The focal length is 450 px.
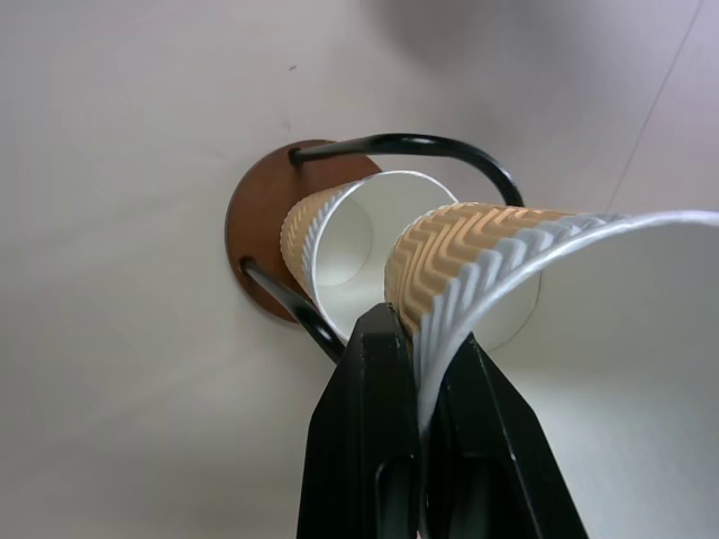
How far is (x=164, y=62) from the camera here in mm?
229

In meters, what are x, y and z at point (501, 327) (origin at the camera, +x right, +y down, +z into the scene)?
(0.041, 0.016, 0.124)

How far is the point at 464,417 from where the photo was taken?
60 mm

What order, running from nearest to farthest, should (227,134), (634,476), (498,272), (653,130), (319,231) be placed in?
(498,272) < (634,476) < (319,231) < (227,134) < (653,130)

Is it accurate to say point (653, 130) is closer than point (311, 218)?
No

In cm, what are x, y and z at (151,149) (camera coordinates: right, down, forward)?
(-10.7, -6.2, 23.2)

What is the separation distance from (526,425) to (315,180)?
0.23 meters

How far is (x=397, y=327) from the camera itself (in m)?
0.08

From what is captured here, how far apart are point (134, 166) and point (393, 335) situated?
0.21m

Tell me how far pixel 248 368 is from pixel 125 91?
16.8cm

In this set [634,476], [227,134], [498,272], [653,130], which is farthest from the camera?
[653,130]

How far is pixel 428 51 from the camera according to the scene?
0.30 metres

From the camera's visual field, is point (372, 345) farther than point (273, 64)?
No

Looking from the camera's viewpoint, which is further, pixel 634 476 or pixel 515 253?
pixel 634 476

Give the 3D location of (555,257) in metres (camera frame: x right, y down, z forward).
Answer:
(0.029, -0.002, 0.064)

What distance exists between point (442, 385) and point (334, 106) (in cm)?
24.1

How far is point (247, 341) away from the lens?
0.27 m

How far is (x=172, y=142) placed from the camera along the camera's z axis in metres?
0.24

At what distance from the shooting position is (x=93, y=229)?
226mm

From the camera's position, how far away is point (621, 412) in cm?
10.1

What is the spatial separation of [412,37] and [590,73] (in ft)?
0.58

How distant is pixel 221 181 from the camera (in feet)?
0.82

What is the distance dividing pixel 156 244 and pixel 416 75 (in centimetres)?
19.6
